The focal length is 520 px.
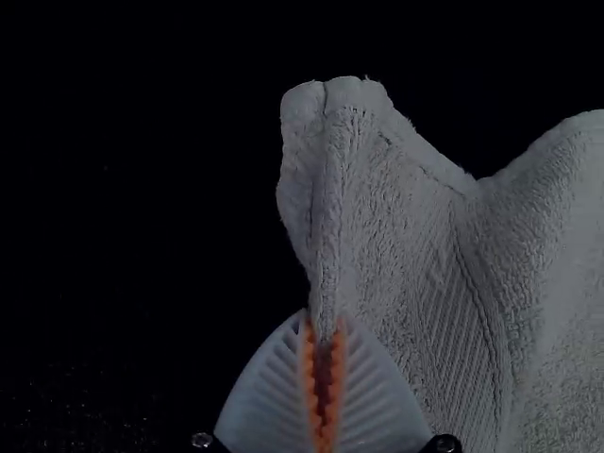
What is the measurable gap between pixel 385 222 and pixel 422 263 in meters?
0.016

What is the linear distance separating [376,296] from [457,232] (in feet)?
0.107

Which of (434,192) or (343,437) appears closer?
(343,437)

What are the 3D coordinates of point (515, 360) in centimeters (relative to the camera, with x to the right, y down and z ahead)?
(5.6, 3.7, 14.3)

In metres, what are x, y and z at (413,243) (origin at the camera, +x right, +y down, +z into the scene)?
(0.024, 0.002, 0.149)

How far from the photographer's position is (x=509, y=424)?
5.54 inches

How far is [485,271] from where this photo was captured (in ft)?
0.487

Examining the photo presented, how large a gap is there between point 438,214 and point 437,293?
0.023 m

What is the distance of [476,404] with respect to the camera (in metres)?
0.141

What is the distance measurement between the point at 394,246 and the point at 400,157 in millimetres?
27

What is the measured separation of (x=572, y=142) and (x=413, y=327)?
8.3cm

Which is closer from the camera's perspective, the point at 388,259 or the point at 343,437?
the point at 343,437

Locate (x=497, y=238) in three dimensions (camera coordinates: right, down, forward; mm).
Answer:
(51, 1, 151)

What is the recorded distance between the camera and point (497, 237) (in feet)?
0.496

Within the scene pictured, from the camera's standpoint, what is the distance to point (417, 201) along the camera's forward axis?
151mm

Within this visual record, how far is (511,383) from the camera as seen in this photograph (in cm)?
14.2

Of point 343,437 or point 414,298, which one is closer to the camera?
point 343,437

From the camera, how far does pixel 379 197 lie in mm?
148

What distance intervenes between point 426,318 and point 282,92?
93mm

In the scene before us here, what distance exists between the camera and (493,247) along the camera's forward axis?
0.493 ft

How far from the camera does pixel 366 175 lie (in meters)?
0.146
